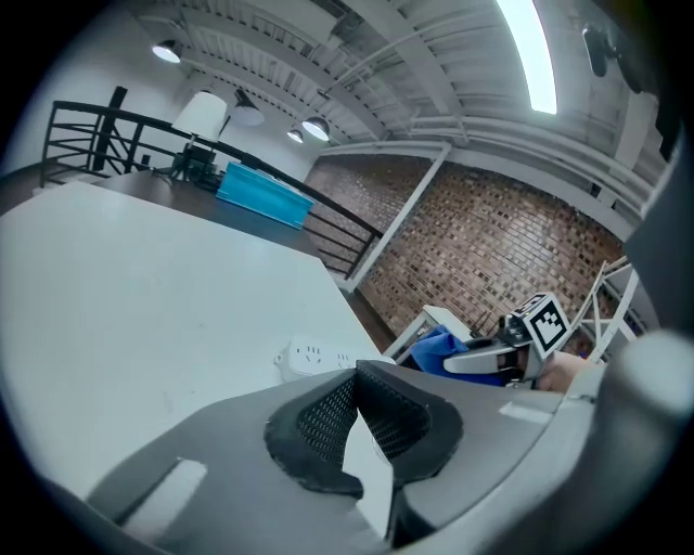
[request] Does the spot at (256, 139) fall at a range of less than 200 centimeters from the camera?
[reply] nope
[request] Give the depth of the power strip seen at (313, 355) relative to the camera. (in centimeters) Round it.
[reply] 18
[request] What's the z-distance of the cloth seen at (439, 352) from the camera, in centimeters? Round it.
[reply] 21
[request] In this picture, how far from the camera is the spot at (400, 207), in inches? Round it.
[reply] 86
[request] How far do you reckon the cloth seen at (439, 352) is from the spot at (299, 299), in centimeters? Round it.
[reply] 25
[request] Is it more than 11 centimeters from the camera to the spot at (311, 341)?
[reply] yep
